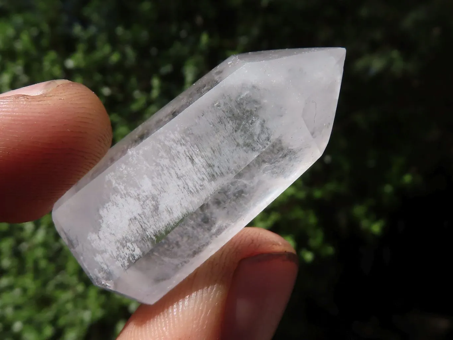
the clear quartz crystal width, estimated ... 0.7 inches
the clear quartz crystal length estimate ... 1.7 inches
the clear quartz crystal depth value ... 2.3 inches
